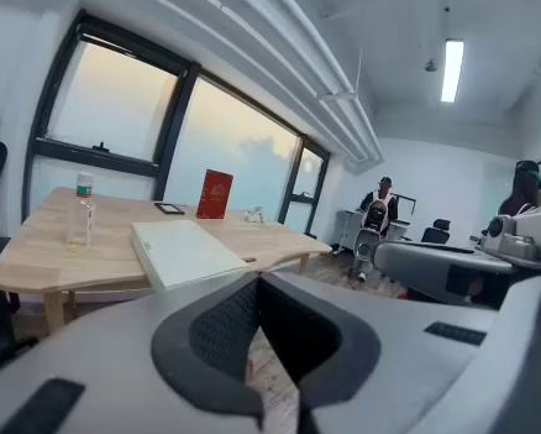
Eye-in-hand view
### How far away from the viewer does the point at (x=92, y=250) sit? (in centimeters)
Roughly 37.9cm from the viewpoint.

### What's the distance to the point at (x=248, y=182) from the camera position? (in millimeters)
Approximately 1937mm.

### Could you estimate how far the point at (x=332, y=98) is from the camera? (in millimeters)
About 1465mm.

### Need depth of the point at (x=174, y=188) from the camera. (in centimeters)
135.5cm from the camera.

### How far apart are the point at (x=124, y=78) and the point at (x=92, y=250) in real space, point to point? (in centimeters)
I get 118.3cm.

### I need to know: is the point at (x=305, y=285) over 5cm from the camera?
yes

